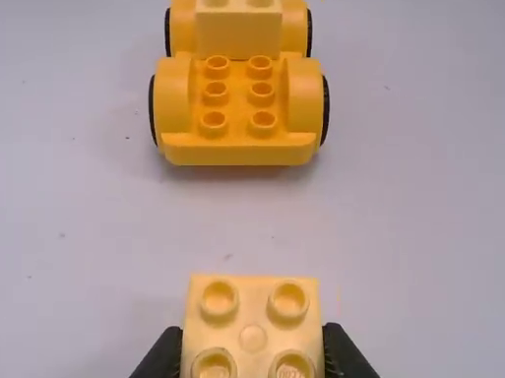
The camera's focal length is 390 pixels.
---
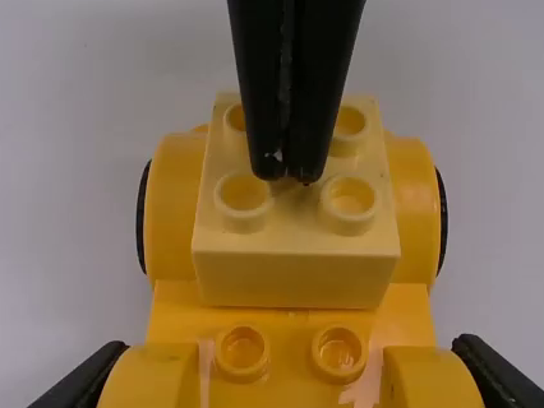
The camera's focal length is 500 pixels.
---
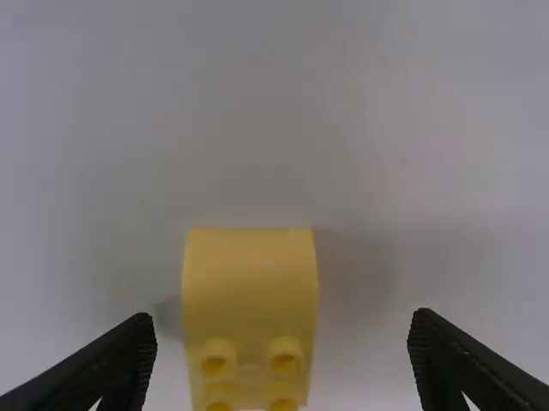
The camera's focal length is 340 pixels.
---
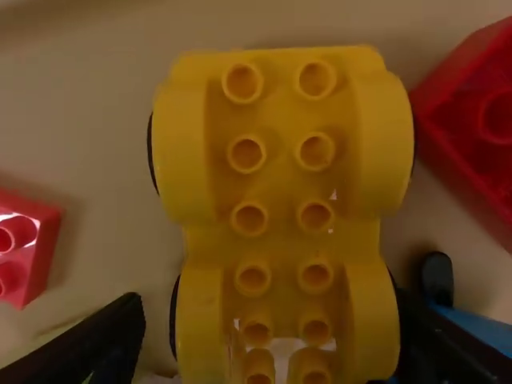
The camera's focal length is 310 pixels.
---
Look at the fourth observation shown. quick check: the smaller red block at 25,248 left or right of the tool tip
Left
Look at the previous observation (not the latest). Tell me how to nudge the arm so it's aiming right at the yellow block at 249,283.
Left 0.3 in; up 0.9 in
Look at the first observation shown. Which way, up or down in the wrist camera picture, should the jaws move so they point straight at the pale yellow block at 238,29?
Up
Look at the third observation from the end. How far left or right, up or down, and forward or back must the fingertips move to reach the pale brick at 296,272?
Right 0.0 in; up 1.0 in; back 0.1 in
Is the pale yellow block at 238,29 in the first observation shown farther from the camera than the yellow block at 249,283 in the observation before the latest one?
Yes
